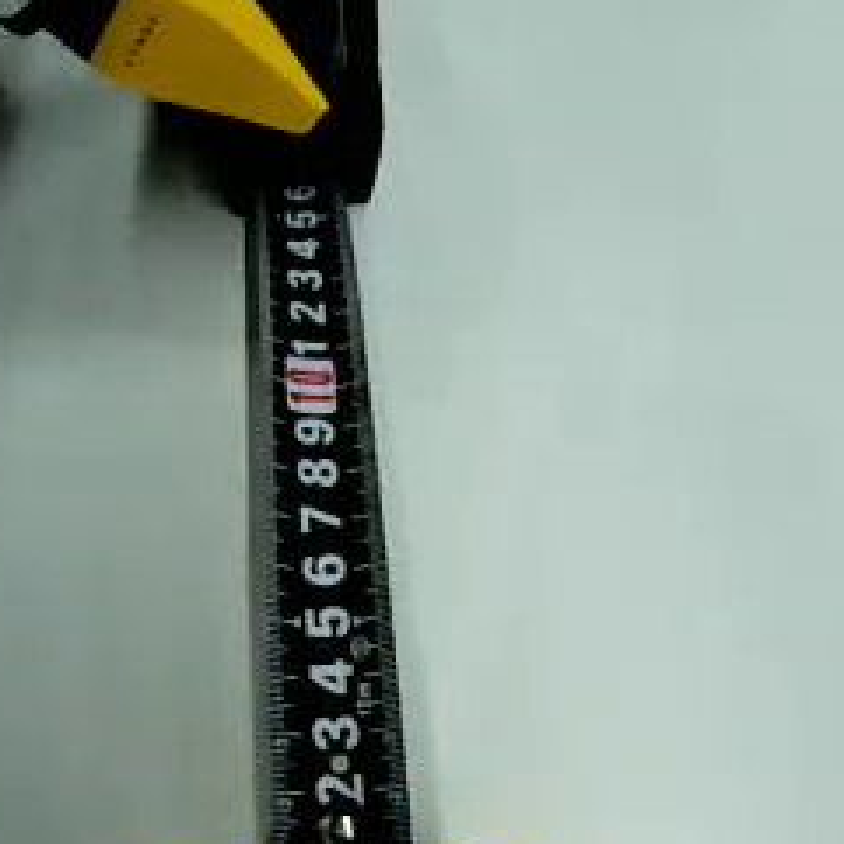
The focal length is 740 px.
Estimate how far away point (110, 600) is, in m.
0.148
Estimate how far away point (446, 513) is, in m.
0.152
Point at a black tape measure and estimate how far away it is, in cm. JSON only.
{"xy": [334, 786], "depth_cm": 11.0}
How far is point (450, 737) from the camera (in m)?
0.135
